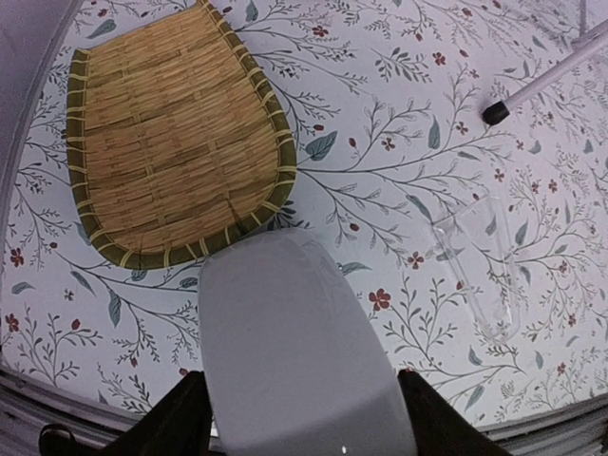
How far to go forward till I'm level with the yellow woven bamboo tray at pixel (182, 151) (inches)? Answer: 6.9 inches
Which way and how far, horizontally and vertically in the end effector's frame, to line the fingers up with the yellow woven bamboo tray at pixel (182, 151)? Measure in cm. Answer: Left: 9.4 centimeters and up: 3.6 centimeters
